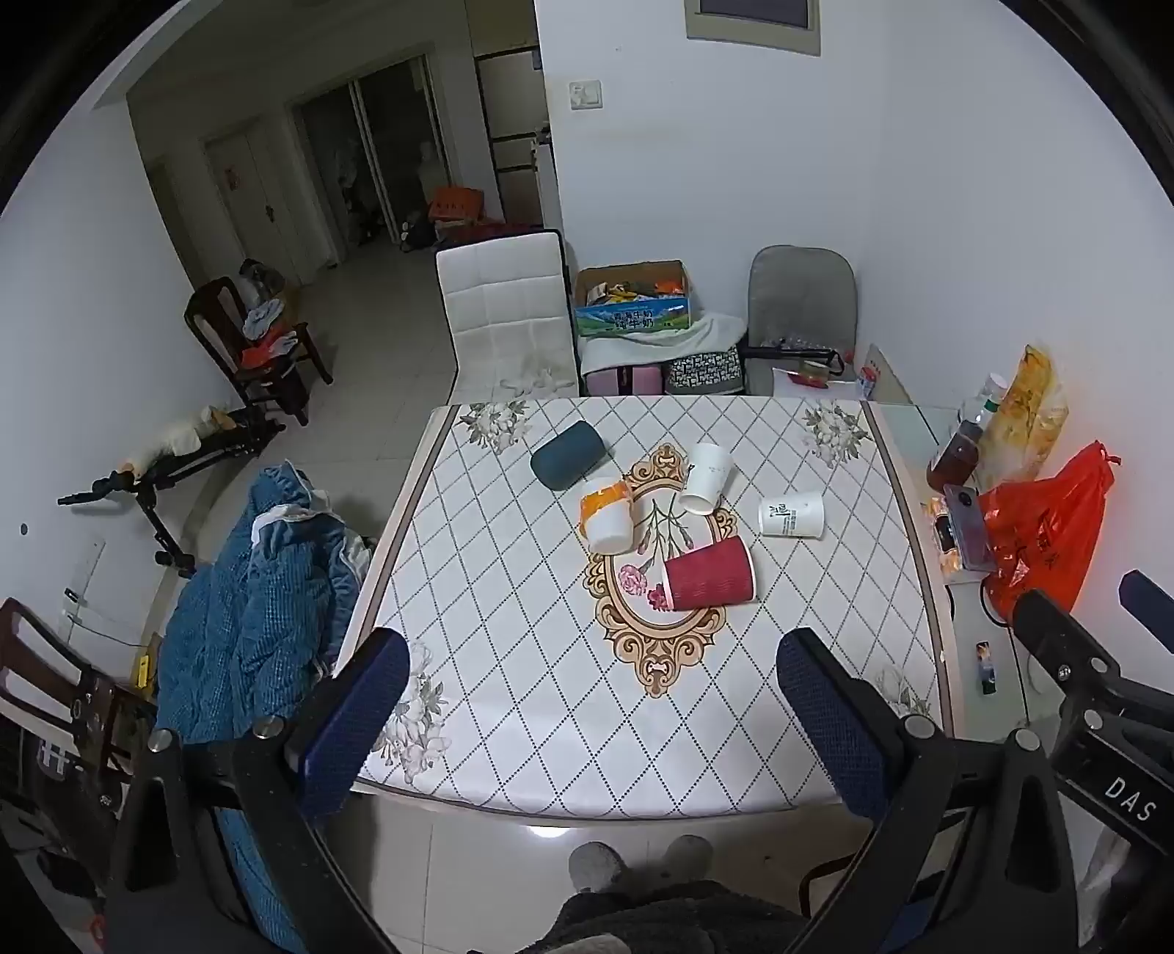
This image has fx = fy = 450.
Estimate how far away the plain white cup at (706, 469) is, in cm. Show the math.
Actual span ≈ 10.8 cm
Edges: (690, 511), (716, 445)
Span in the image = √((716 - 690)² + (511 - 445)²) = 71 px
Distance = focal length × actual span / span in the image = 450 × 10.8 / 71 = 68.5 cm
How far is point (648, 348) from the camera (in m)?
1.301
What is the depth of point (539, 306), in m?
1.336
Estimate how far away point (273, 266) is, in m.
3.227
